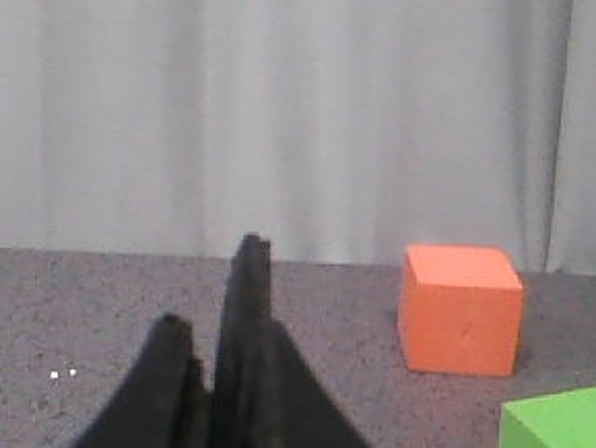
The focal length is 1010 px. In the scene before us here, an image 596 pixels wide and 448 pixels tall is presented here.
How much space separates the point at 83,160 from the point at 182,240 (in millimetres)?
99

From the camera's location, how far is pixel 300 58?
72.8cm

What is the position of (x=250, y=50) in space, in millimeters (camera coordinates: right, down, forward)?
(-34, -126, 726)

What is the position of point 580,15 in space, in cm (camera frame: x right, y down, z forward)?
(19.3, -14.3, 70.4)

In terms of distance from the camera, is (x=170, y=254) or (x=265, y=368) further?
(x=170, y=254)

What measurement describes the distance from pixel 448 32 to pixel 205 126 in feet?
0.621

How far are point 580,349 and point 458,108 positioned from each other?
0.188 metres

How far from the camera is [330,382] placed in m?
0.619

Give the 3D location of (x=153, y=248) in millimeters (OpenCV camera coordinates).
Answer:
(-112, 19, 781)

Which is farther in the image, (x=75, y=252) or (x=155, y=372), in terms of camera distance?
(x=75, y=252)

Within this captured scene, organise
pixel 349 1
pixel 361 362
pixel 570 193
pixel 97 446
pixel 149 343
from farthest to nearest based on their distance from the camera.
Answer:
pixel 570 193
pixel 349 1
pixel 361 362
pixel 149 343
pixel 97 446

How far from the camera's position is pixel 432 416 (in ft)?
1.943

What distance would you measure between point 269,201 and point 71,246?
0.518 ft

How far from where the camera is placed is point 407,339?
25.13 inches

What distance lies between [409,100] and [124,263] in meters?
0.245

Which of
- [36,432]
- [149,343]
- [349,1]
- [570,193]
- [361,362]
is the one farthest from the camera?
[570,193]

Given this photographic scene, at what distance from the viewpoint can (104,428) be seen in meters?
0.093

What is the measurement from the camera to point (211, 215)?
77.4 cm

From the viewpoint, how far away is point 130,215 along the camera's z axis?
2.528 ft

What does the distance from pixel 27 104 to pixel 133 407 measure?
2.201ft

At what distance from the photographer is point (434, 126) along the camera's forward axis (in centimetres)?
74.6

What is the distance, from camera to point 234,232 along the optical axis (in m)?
0.779

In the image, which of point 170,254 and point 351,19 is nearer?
point 351,19
